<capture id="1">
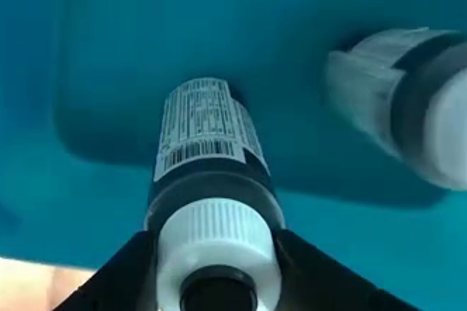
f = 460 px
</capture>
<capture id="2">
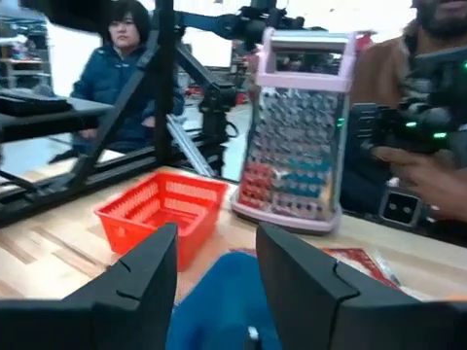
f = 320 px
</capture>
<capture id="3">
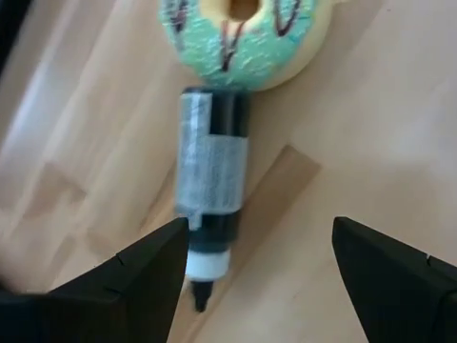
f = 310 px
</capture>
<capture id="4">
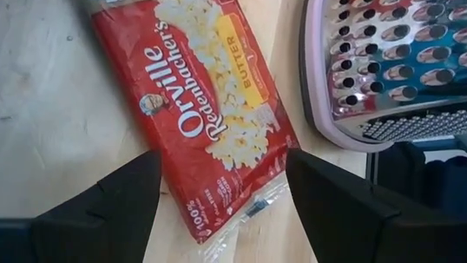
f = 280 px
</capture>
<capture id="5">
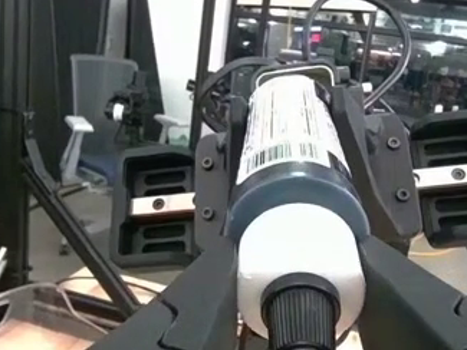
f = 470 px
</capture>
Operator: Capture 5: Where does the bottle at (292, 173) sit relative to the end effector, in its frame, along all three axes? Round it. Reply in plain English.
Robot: Estimate: 0.00 m to the left, 0.02 m up and 0.00 m forward.
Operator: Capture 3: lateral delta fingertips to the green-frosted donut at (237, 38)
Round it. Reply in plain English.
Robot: 0.01 m to the left to line up with the green-frosted donut at (237, 38).
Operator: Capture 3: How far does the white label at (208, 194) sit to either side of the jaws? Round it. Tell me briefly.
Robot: Should be 0.02 m to the left.
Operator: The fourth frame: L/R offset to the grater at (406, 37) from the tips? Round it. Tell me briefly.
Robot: Should be 0.12 m to the right.
